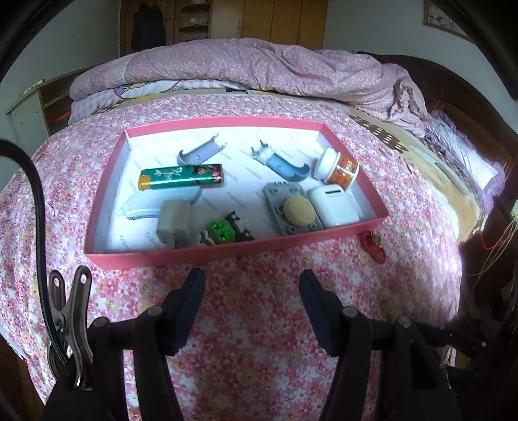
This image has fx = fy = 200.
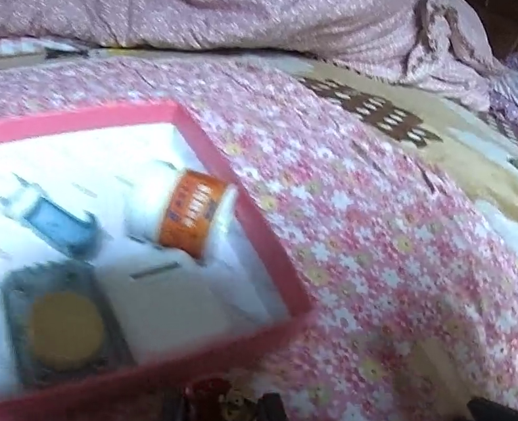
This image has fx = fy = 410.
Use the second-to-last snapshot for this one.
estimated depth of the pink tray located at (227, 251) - 14.2cm
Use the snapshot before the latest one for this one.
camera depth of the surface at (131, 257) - 12.0cm
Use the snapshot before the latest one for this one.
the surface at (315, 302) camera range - 8.6cm
